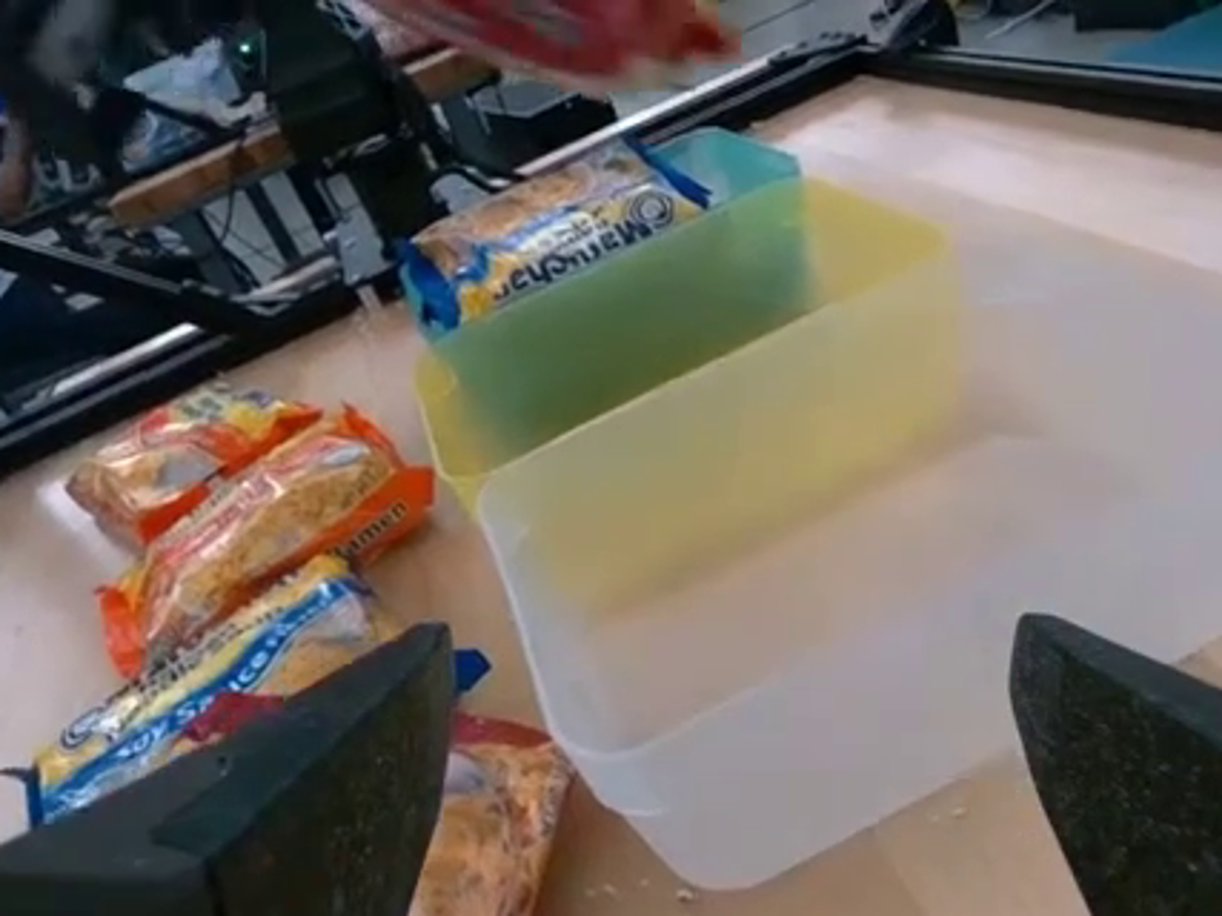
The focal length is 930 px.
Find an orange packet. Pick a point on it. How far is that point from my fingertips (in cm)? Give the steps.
Where the fingertips would meet: at (738, 673), depth ≈ 10.9 cm
Orange packet: at (196, 442), depth ≈ 48.4 cm
Forward = object depth − fingertip depth = 48.4 − 10.9 = 37.5 cm
Right of the fingertips ≈ -24.7 cm
Down from the fingertips ≈ -5.7 cm
Total distance = √(forward² + right² + down²) = √(37.5² + (-24.7)² + (-5.7)²) = 45.3 cm
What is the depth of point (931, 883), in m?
0.205
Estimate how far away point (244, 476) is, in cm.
41.8
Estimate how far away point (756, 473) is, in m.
0.310
